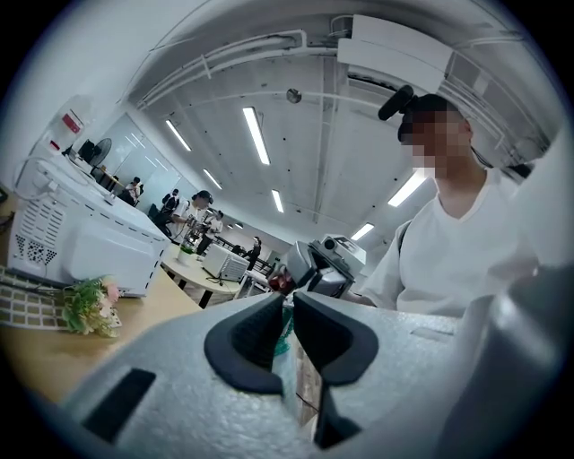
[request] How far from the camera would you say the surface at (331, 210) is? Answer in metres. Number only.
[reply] 4.334
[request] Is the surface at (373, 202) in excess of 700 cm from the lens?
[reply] no
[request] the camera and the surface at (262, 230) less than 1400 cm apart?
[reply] yes
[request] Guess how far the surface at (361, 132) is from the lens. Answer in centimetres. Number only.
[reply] 187.6
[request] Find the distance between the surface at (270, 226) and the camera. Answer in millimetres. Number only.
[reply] 5751
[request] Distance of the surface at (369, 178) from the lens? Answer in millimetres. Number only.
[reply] 2636
